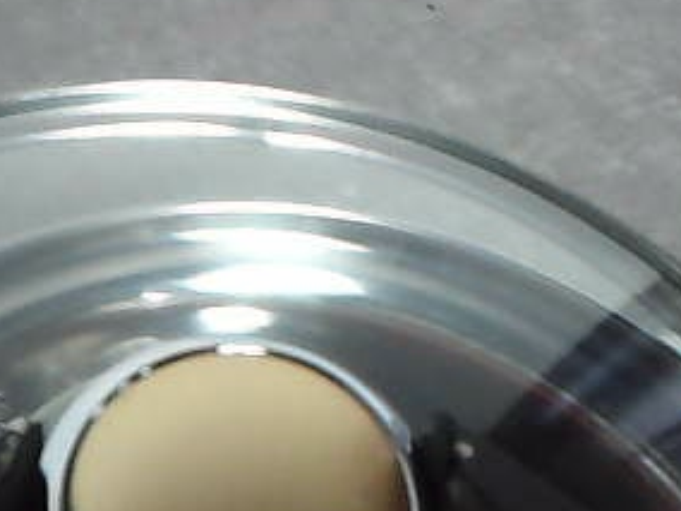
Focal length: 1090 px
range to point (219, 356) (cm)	12
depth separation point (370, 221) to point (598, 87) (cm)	31
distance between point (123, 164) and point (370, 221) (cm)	4
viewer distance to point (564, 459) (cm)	17
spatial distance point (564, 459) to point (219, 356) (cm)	7
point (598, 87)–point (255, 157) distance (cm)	33
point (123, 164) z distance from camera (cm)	18
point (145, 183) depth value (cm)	18
